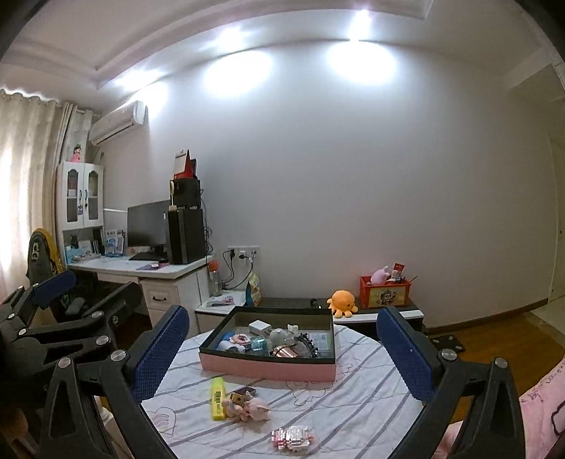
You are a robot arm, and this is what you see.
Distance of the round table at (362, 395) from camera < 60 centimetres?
Yes.

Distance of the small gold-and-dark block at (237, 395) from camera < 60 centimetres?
Yes.

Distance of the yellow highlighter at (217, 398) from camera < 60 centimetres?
Yes.

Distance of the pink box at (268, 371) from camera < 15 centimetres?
No.

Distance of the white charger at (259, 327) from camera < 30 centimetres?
No.

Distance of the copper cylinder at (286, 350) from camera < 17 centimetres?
No.

